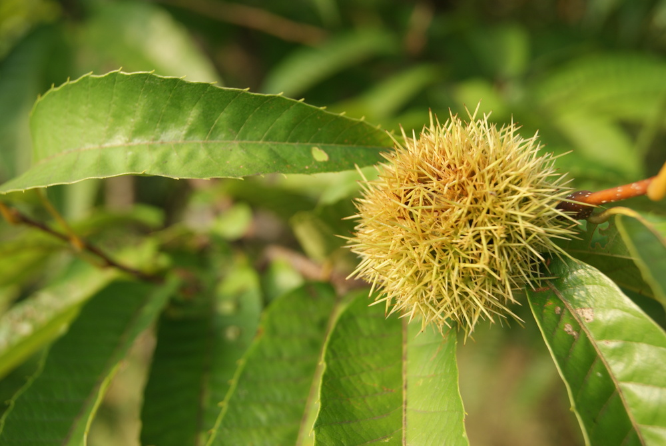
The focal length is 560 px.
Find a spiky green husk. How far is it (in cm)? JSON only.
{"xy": [459, 221], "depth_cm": 14.7}
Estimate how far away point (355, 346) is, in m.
0.180
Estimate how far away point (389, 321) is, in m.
0.191
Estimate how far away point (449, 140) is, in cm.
15.6
